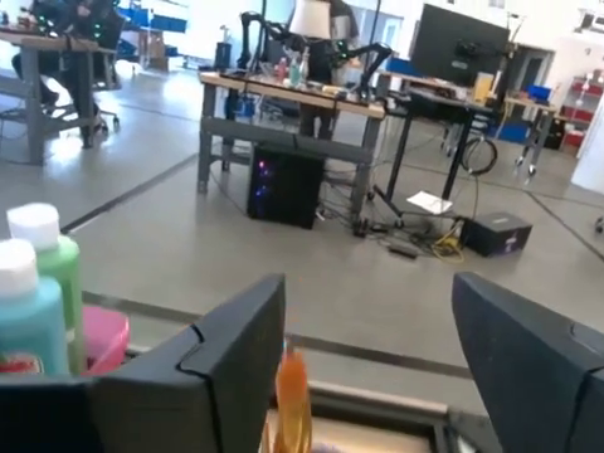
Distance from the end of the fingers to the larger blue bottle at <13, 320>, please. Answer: 227 millimetres.
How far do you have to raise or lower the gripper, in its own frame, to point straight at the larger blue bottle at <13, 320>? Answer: Down by 74 millimetres.
